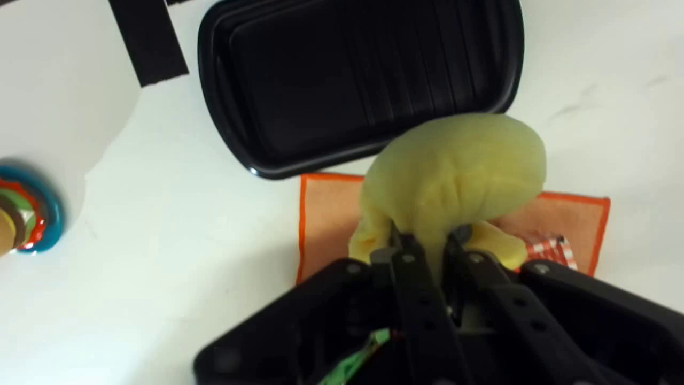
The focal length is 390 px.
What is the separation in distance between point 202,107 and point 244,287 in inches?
7.41

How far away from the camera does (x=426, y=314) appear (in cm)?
9.3

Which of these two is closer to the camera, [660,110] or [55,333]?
[660,110]

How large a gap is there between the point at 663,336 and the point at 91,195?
0.454 m

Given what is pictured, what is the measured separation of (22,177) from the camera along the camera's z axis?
395 millimetres

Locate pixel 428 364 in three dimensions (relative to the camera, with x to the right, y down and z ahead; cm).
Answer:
(1.6, 3.3, 7.5)

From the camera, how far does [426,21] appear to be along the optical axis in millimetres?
319

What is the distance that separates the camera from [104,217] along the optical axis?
406 millimetres

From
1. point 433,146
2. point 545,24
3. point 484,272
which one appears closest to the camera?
point 484,272

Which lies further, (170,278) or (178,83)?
(170,278)

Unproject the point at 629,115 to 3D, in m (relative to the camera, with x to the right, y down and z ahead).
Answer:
(0.239, -0.065, 0.328)

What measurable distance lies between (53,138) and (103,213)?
3.38 inches

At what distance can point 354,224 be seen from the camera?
0.378 m

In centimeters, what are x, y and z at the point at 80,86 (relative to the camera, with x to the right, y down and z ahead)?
(-24.6, -10.1, 36.8)

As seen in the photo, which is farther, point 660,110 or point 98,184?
point 98,184

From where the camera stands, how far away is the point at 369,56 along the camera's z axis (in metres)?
0.331

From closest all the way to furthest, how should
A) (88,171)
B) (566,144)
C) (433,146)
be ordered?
(433,146) → (566,144) → (88,171)

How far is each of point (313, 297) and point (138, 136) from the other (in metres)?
0.340

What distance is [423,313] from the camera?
94mm

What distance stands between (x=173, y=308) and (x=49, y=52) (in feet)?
0.916

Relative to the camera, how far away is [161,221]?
1.315ft

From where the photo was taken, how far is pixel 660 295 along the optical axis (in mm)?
369

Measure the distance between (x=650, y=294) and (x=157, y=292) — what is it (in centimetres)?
49.4
